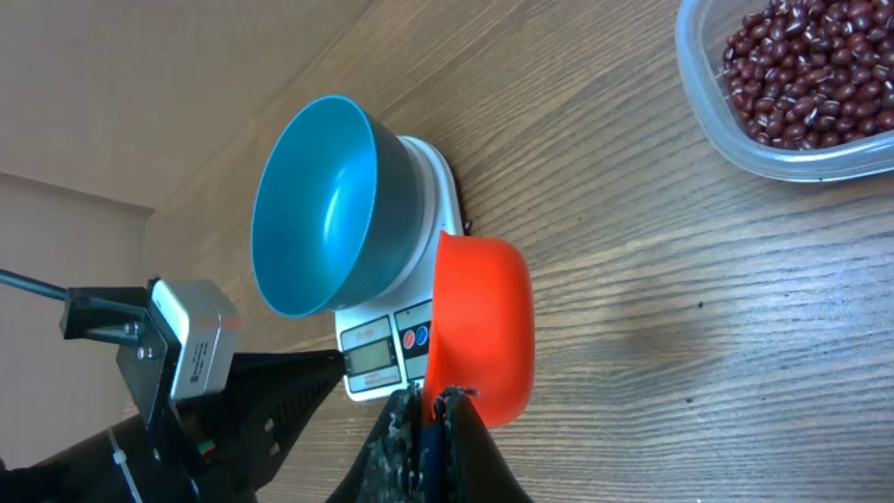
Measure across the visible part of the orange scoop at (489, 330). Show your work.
Physical size ~ 2.8 cm
Edges: (432, 325), (532, 335)
Apparent size = sqrt((532 - 432)**2 + (335 - 325)**2) = 100 px
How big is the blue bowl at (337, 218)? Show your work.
Physical size ~ 15.5 cm
Edges: (336, 95), (336, 309)
Apparent size = 309 - 95 = 214 px
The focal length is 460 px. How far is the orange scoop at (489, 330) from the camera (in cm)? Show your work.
Depth = focal length * physical size / apparent size = 460 * 2.8 / 100 = 12.9 cm
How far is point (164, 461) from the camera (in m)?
0.206
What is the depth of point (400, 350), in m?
0.366
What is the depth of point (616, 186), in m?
0.290
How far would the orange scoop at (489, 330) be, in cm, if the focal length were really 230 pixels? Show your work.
Depth = focal length * physical size / apparent size = 230 * 2.8 / 100 = 6.4 cm
